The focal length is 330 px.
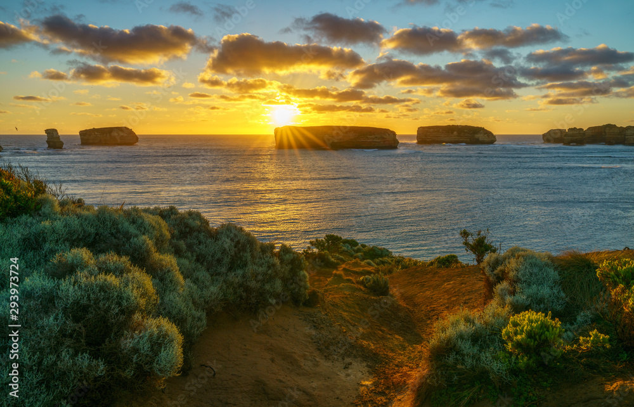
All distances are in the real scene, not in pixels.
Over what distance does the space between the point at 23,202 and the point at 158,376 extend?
15.3 ft

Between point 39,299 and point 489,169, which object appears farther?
point 489,169

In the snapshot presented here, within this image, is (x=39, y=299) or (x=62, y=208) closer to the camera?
(x=39, y=299)

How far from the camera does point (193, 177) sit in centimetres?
5294

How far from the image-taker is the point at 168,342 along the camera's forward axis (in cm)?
414

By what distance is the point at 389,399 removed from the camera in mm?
5566

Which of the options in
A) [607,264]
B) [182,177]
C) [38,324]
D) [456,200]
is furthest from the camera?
[182,177]

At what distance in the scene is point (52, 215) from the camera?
20.0ft

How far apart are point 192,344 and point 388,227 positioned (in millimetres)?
20151

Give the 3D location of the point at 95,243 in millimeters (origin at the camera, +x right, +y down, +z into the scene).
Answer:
(-4114, 747, 6090)

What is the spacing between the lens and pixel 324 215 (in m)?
27.8

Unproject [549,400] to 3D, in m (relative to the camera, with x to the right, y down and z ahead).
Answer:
(2.77, 2.36, 3.91)

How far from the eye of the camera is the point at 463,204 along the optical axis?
31156 mm

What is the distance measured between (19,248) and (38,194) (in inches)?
82.3

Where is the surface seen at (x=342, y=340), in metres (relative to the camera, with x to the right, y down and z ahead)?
(0.56, 3.07, 7.37)

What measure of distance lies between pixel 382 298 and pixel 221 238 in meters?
5.18

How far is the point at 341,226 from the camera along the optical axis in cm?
2472

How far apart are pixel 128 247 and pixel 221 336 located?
2.35 m

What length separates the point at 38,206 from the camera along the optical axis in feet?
20.9

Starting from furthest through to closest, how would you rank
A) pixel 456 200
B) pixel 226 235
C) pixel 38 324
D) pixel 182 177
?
1. pixel 182 177
2. pixel 456 200
3. pixel 226 235
4. pixel 38 324

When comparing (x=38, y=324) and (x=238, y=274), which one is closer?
(x=38, y=324)

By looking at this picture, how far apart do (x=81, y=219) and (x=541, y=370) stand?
7855 mm

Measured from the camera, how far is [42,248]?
5.35 m
